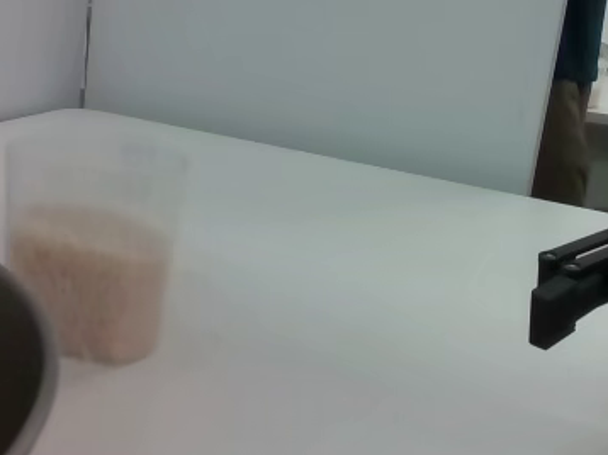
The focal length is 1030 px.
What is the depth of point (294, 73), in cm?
84.5
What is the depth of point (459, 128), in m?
0.810
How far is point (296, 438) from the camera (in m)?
0.363
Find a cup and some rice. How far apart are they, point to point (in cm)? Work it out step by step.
Cup: pixel (92, 202), depth ≈ 36.2 cm
Rice: pixel (95, 267), depth ≈ 37.5 cm
Difference in the image plane ≈ 2.4 cm
Depth difference = 37.5 - 36.2 = 1.3 cm
Distance = √(difference in the image plane² + depth difference²) = √(2.4² + 1.3²) = 2.7 cm
